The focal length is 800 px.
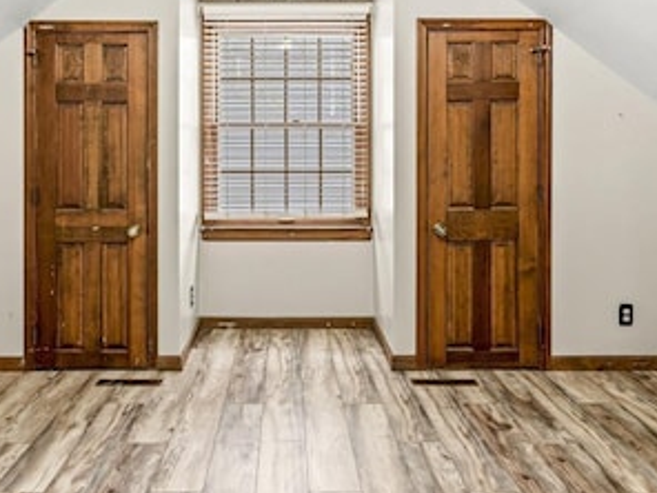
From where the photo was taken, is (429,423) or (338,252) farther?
(338,252)

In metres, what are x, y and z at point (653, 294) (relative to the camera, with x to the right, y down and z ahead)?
(1.83, 0.25, 4.69)

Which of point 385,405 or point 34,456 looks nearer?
point 34,456

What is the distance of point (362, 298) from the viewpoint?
551 centimetres

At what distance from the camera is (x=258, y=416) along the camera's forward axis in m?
3.83

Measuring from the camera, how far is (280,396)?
411cm

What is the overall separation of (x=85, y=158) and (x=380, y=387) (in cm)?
204

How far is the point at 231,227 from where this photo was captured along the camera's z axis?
542 cm

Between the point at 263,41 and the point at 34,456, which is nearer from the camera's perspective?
the point at 34,456

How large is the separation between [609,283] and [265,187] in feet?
7.49

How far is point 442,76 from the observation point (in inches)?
176

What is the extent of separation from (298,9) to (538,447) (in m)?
3.17

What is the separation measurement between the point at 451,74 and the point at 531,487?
231 cm

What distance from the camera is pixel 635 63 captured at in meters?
4.14

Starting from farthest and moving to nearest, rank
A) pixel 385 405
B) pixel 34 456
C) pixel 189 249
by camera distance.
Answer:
pixel 189 249 → pixel 385 405 → pixel 34 456

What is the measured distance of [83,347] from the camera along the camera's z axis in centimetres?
453

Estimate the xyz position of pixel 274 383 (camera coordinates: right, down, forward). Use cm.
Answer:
(-29, 71, 433)

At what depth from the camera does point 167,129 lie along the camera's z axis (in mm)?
4388

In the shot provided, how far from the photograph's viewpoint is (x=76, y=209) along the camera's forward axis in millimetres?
4435

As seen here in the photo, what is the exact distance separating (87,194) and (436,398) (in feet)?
7.13

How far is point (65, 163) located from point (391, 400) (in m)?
2.19

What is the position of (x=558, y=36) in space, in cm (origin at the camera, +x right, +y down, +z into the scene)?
(128, -118, 447)

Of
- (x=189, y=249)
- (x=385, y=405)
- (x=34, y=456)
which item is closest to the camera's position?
(x=34, y=456)
